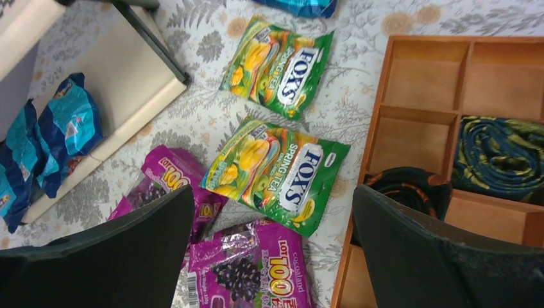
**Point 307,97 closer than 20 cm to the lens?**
No

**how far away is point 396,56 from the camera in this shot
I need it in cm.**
36 cm

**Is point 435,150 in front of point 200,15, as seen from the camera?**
Yes

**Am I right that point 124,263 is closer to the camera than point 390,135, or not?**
Yes

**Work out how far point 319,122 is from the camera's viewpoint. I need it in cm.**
40 cm

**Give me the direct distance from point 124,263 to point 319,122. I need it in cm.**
35 cm

